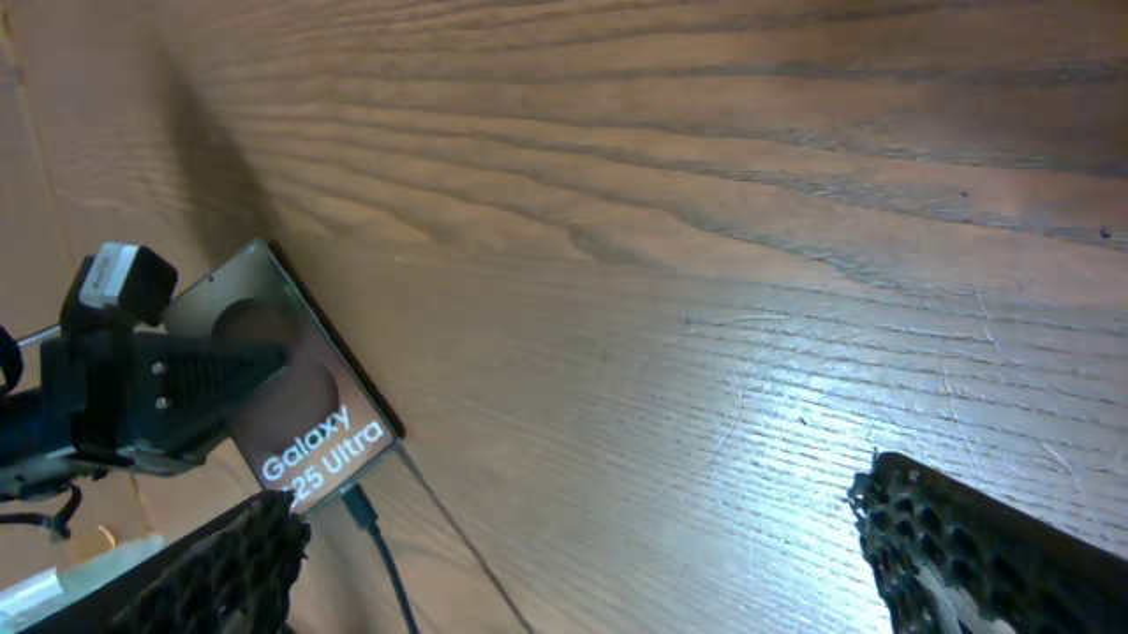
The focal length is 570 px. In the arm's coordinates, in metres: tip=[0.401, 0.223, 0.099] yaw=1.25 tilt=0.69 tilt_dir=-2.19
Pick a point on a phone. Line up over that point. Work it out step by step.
Phone: pixel (314, 425)
Going straight down, the gripper lands at: (772, 364)
Gap right in the picture ≈ -0.243 m
Gap up in the picture ≈ -0.082 m
Picture right, in the arm's axes = (cos(yaw), sin(yaw)) = (cos(1.25), sin(1.25)) = (0.315, 0.949)
Picture up, in the arm's axes = (-sin(yaw), cos(yaw)) = (-0.949, 0.315)
Move = gap right * picture right + gap up * picture up = -0.243 * (0.315, 0.949) + (-0.082) * (-0.949, 0.315) = (0.001, -0.256) m
Goal = tip + move = (0.401, 0.223) + (0.001, -0.256) = (0.402, -0.033) m
Length of the move = sqrt(0.001^2 + (-0.256)^2) = 0.256 m
Lined up before the move (within 0.02 m)? 0.256 >= 0.02, so no
